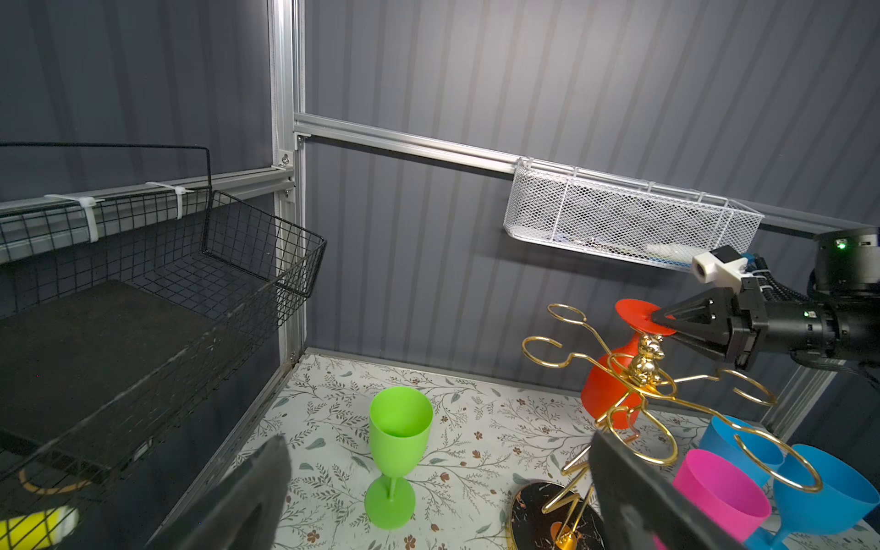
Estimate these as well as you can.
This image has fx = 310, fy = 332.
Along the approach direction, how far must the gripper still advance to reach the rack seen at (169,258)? The rack seen at (169,258): 10.9in.
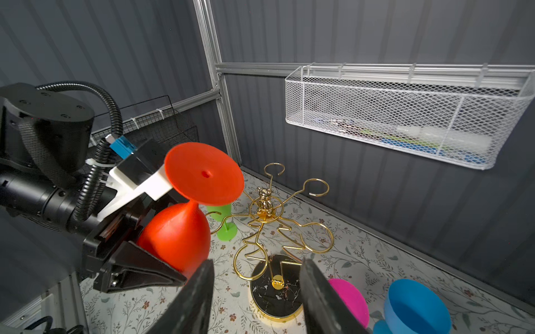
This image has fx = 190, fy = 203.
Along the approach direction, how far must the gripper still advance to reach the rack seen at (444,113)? The rack seen at (444,113): 9.4in.
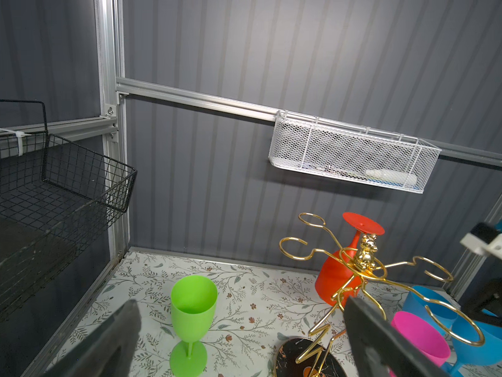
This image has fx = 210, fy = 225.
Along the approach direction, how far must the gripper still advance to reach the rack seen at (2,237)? The rack seen at (2,237): 5.4in.
